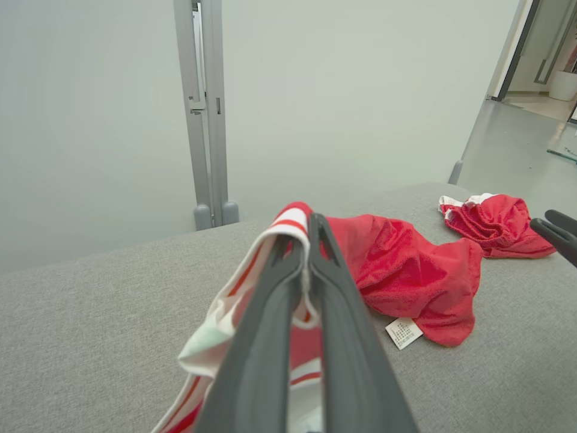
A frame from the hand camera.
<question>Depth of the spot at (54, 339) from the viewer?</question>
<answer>approximately 28.5 cm</answer>
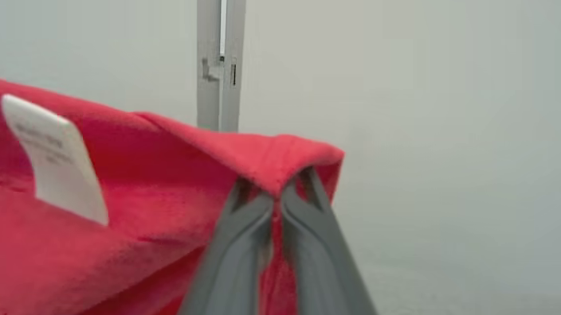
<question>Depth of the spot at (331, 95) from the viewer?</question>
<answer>approximately 62.5 cm</answer>
